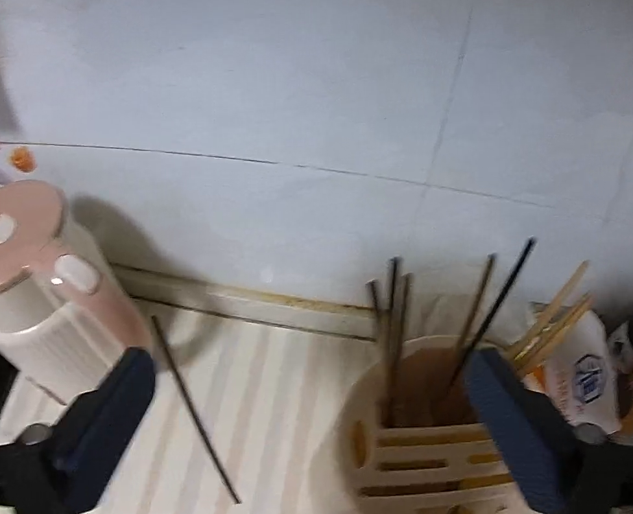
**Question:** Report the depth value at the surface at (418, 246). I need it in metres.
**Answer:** About 0.343 m.

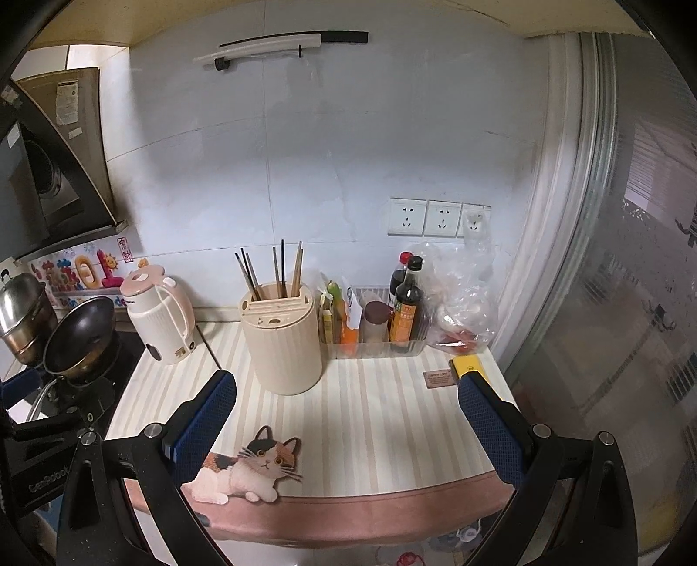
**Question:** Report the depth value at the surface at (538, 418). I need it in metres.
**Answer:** About 0.531 m.

